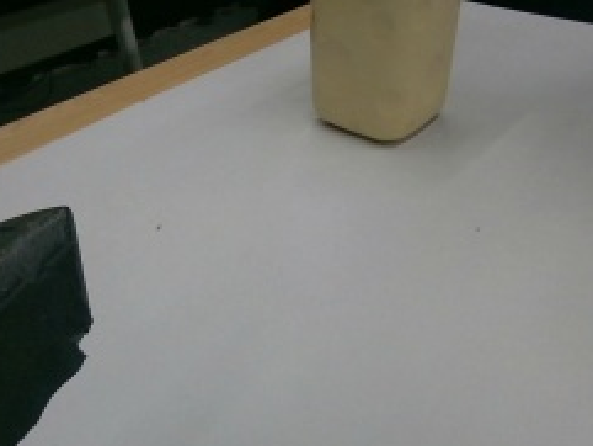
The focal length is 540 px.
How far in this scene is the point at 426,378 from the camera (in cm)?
22.7

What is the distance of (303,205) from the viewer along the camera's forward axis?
1.079ft

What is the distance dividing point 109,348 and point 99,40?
1.72m

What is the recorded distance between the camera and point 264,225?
316mm

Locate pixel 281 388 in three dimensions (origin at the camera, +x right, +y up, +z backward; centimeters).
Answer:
(-0.6, -7.1, -22.6)

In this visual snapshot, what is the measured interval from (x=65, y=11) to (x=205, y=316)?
167.0cm

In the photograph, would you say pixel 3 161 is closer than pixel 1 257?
No

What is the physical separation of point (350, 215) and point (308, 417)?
5.41 inches

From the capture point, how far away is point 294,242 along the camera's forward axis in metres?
0.30

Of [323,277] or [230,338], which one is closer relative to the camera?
[230,338]

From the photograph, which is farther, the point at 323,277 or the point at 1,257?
the point at 323,277

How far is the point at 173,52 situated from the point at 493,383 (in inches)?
85.59

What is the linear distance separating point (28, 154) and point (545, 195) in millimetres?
355

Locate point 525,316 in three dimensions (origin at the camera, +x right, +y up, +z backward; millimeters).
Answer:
(110, -45, -252)

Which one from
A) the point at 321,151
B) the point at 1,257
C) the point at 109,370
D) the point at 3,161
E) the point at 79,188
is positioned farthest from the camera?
the point at 3,161

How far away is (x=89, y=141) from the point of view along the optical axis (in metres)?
0.40

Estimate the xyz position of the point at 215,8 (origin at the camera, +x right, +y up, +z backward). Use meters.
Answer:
(-0.352, 0.931, -2.378)

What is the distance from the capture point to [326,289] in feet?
0.89

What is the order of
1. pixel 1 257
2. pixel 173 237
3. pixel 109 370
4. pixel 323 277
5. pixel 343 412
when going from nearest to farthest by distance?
1. pixel 1 257
2. pixel 343 412
3. pixel 109 370
4. pixel 323 277
5. pixel 173 237

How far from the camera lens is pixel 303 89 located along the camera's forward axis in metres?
0.46

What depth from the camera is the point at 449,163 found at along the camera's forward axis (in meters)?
0.36

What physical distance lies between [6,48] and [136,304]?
1.63 metres

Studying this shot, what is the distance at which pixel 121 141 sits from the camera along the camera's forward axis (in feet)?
1.32
